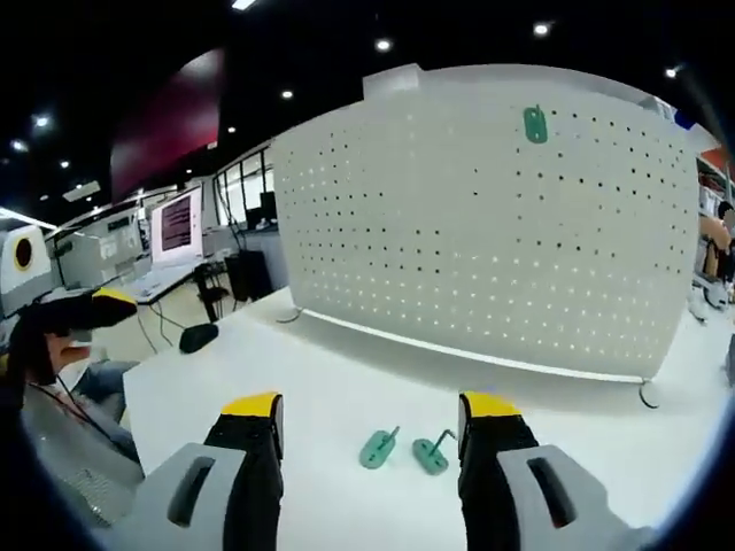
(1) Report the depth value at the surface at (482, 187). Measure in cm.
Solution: Depth: 24.0cm.
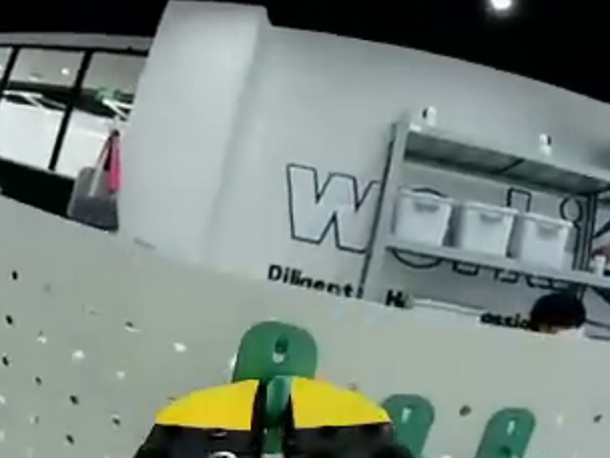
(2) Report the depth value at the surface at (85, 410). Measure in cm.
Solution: Depth: 18.1cm.
